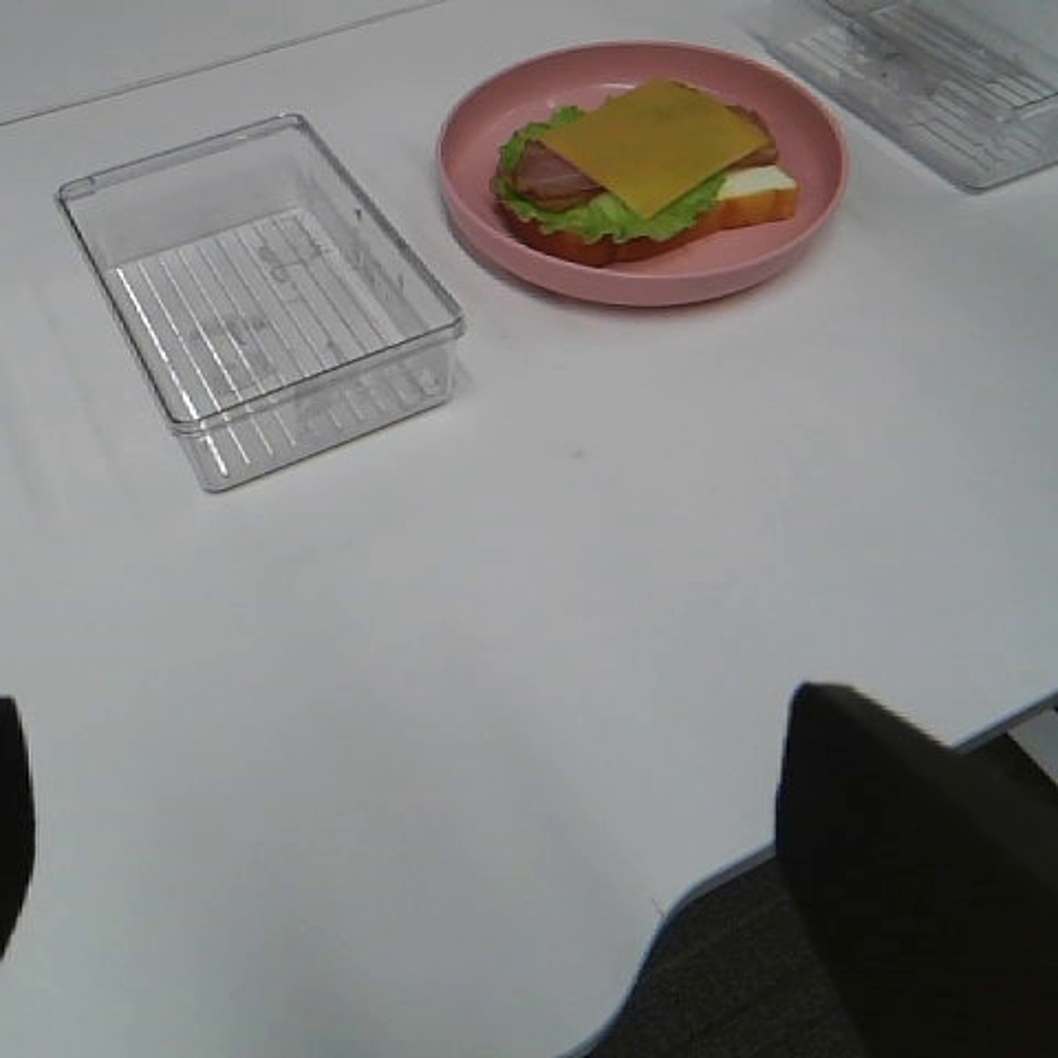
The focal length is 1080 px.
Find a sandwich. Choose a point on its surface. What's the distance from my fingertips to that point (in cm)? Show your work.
Where the fingertips would meet: at (400, 767), depth ≈ 12.1 cm
Sandwich: at (633, 177), depth ≈ 53.9 cm
Forward = object depth - fingertip depth = 53.9 - 12.1 = 41.8 cm
Right of the fingertips ≈ 11.5 cm
Down from the fingertips ≈ -18.2 cm
Total distance = √(forward² + right² + down²) = √(41.8² + 11.5² + (-18.2)²) = 47.0 cm
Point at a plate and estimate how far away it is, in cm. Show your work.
Location: (726, 263)
Edge pixels: (439, 174), (845, 174)
Apparent size = 845 - 439 = 406 px
Actual size ≈ 20.3 cm
Depth = focal length · actual size / apparent size = 1080 · 20.3 / 406 = 54.0 cm
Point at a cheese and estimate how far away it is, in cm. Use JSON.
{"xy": [657, 137], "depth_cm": 55.9}
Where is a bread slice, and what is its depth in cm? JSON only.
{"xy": [754, 197], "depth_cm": 54.7}
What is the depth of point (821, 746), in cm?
11.0
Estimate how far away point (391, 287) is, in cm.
52.9
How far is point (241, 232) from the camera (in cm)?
58.6
